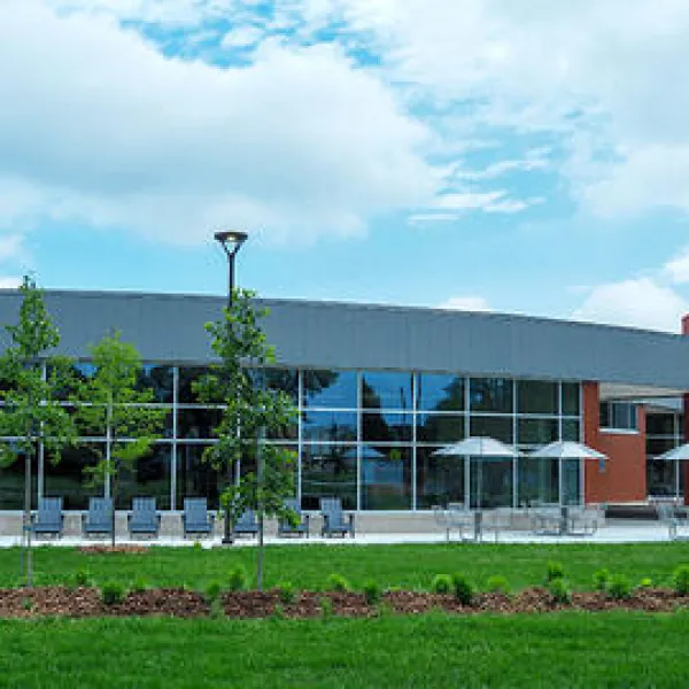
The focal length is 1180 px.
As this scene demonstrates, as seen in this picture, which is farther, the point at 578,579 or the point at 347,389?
the point at 347,389

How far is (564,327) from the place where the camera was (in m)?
30.8

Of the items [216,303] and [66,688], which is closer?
[66,688]

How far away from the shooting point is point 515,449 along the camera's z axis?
29.7 m

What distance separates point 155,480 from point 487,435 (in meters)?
8.57

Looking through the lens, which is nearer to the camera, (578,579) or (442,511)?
(578,579)

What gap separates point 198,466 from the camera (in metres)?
27.5

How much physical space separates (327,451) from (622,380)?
8.80 metres

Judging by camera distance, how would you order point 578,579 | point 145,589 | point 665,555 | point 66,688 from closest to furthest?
point 66,688, point 145,589, point 578,579, point 665,555

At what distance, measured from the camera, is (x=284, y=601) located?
41.2 feet

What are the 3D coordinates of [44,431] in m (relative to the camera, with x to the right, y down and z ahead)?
(-4.19, 1.21, 16.53)

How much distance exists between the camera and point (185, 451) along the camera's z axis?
2747cm

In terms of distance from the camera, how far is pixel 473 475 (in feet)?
98.1

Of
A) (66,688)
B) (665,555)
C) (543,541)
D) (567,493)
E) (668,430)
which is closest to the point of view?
(66,688)

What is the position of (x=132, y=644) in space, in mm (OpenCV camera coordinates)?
(-1807, 2561, 10094)

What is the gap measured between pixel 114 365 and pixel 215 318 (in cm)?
471

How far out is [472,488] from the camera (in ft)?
97.9

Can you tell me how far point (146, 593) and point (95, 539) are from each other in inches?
512

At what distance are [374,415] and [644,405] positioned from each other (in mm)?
21730

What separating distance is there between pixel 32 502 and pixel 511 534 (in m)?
11.4

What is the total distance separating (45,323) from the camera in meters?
16.4

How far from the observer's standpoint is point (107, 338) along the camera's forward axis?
81.1 ft

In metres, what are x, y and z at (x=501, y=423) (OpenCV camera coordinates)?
(4.03, 2.02, 30.44)
